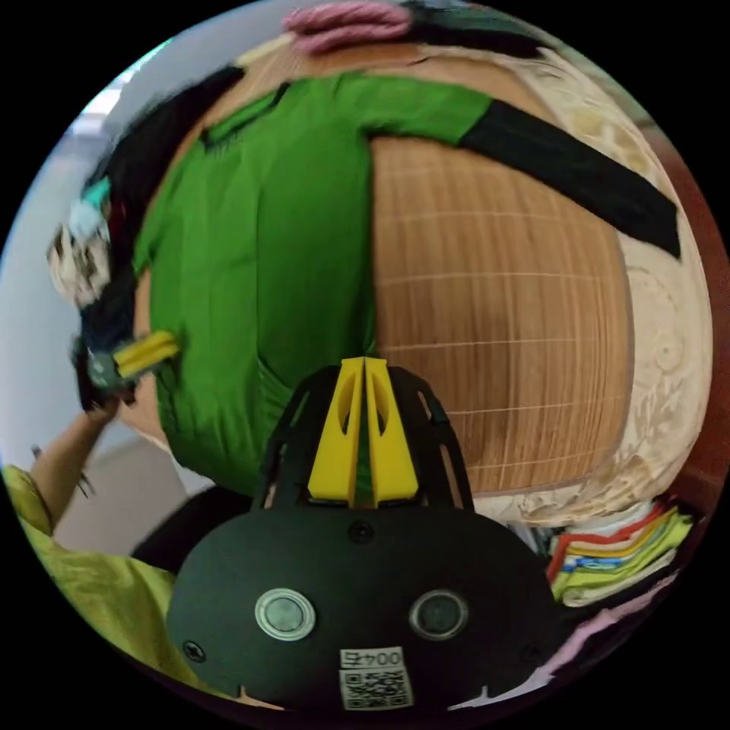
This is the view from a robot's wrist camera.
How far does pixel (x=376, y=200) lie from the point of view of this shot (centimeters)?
~19.5cm

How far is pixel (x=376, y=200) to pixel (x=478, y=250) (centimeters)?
~12.6cm

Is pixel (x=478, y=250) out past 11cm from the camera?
yes

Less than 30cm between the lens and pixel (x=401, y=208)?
yes

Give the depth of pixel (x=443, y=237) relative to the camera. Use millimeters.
~185mm

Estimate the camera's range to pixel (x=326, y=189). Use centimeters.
~19.9cm

